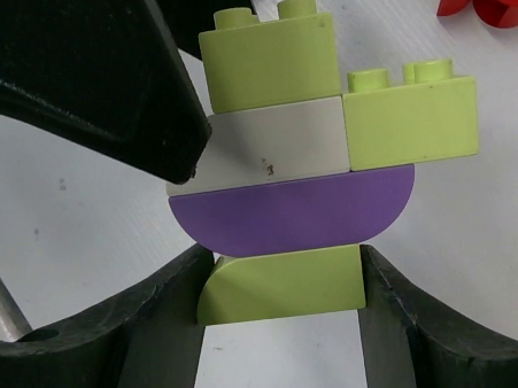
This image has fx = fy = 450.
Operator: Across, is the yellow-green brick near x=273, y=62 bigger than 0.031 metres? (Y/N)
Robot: N
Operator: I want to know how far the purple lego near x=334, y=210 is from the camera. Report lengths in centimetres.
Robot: Roughly 11 centimetres from the viewpoint.
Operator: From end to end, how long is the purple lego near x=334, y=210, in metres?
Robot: Probably 0.06 metres.
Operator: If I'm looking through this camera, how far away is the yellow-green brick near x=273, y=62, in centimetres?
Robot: Maybe 11 centimetres.
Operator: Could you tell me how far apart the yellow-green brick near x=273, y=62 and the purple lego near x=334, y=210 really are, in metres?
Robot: Somewhere around 0.04 metres.
